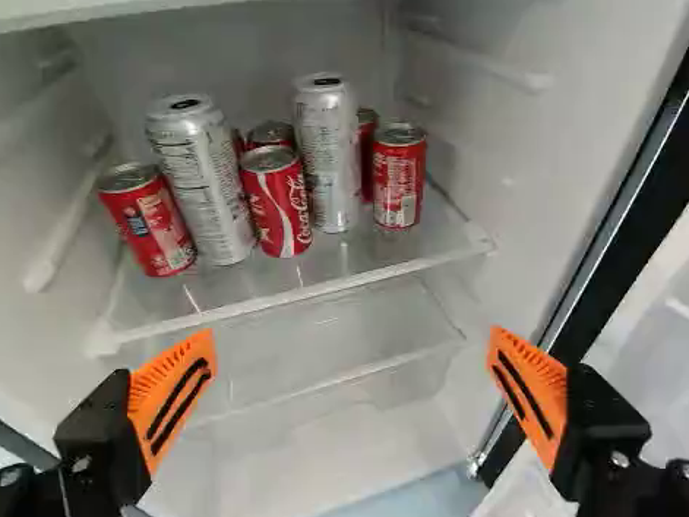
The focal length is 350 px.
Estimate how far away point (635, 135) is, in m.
0.217
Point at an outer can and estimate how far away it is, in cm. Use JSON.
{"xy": [135, 195], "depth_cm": 30.0}
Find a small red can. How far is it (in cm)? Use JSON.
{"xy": [271, 169], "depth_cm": 31.3}
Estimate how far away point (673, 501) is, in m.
0.096
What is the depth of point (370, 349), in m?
0.480
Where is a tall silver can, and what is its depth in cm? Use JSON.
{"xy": [326, 106], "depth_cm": 31.6}
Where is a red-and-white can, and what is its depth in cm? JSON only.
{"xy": [398, 142], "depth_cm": 34.5}
